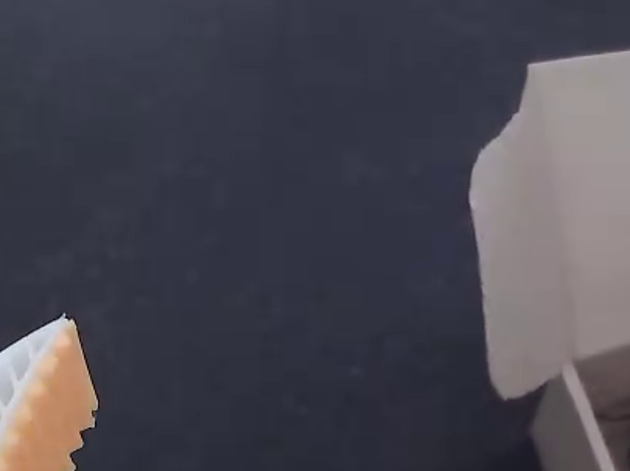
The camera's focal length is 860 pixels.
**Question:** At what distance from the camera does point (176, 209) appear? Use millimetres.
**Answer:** About 527 millimetres.

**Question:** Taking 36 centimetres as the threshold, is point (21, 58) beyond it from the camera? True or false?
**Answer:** True.

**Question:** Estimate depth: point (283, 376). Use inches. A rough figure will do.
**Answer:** About 18 inches.

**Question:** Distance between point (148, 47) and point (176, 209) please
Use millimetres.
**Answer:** About 157 millimetres.

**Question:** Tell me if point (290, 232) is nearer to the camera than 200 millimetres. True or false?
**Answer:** False.

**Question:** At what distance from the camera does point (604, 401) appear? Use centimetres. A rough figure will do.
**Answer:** About 40 centimetres.

